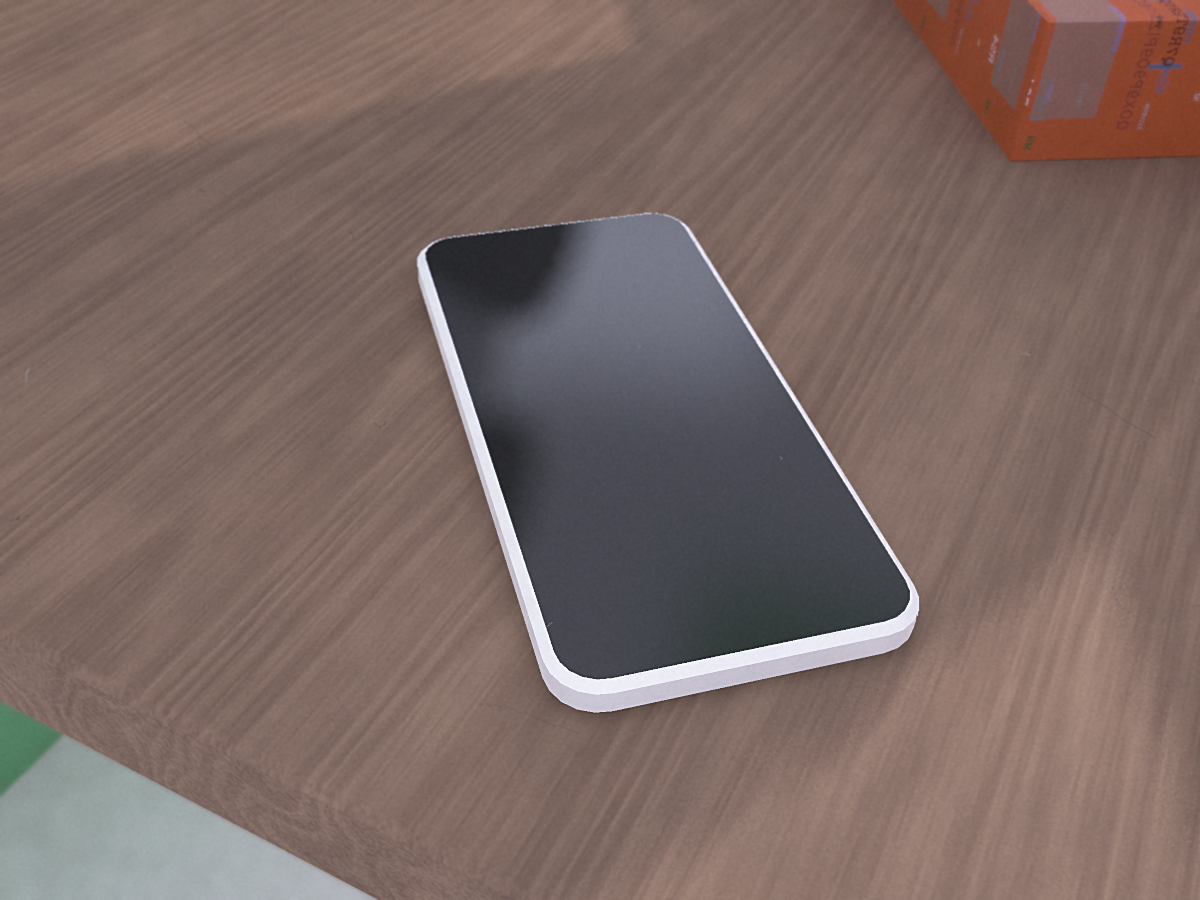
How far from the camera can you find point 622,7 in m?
0.45

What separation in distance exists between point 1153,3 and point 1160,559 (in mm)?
186

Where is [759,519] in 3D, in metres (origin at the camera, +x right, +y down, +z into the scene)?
(0.031, 0.013, 0.243)

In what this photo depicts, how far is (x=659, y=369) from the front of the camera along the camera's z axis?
277 millimetres

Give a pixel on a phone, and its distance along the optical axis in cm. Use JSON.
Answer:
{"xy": [651, 467], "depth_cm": 25.3}

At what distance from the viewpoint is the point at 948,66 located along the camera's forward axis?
0.41m

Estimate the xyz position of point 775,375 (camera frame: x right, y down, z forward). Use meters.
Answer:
(0.039, -0.016, 0.277)

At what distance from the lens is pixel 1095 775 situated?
211 mm

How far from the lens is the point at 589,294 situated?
298 millimetres

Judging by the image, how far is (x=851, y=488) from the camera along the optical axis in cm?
25.2

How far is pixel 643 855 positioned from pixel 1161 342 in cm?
19.2

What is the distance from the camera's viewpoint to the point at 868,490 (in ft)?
0.86

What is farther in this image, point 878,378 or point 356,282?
point 356,282

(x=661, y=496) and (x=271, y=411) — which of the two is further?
(x=271, y=411)

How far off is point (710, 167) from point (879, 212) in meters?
0.05

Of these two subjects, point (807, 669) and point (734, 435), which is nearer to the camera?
point (807, 669)

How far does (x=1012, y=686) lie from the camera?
0.23m

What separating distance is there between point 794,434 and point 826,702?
0.208 ft
